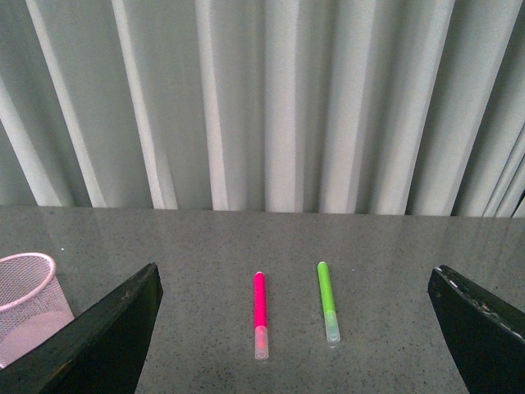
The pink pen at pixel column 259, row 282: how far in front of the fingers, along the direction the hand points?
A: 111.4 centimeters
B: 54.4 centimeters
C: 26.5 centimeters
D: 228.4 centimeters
C
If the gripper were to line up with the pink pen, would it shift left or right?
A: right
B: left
B
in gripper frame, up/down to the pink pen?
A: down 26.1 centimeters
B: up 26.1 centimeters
A
